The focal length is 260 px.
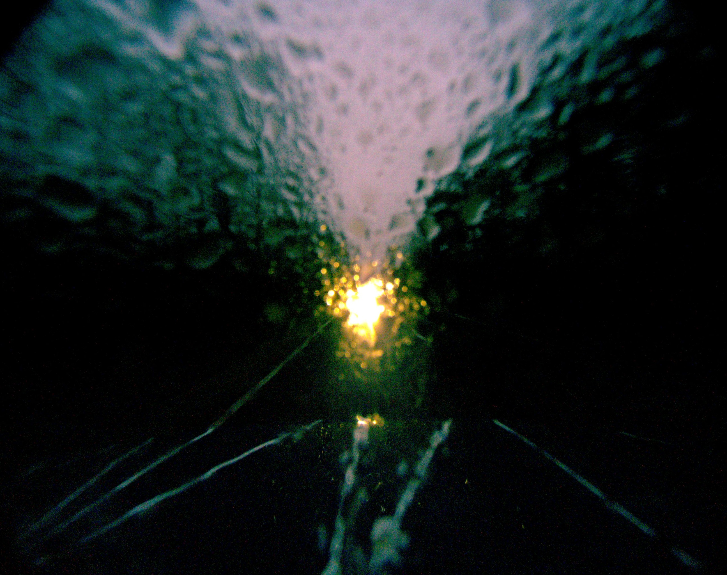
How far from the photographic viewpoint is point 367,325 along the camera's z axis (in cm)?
1122

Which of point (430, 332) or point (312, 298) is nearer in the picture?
point (430, 332)

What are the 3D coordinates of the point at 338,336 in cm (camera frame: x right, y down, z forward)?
(-88, 157, 871)

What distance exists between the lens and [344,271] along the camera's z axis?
7734 cm

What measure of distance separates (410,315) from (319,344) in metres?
7.95

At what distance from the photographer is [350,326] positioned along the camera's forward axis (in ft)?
35.8

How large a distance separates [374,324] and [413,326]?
1723 mm

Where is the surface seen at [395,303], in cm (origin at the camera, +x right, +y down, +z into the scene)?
(300, 129, 2490)

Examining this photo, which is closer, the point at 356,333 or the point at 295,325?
the point at 356,333

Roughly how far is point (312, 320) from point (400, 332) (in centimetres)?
674

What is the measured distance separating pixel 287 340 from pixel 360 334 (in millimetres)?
2568

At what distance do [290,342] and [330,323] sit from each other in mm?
3641

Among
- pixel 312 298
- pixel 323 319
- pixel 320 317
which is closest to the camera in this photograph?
pixel 323 319

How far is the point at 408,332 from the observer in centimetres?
895

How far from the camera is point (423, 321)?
40.0ft

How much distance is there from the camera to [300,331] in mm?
10651

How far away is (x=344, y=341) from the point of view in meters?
7.85

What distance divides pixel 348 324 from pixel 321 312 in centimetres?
757

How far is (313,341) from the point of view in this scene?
26.4ft

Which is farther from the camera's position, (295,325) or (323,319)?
(323,319)

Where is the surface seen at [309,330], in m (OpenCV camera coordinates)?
(-2.32, 1.67, 10.70)

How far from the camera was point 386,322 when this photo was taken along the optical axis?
11913 millimetres

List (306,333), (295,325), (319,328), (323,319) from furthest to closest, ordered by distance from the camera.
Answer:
(323,319) → (295,325) → (319,328) → (306,333)
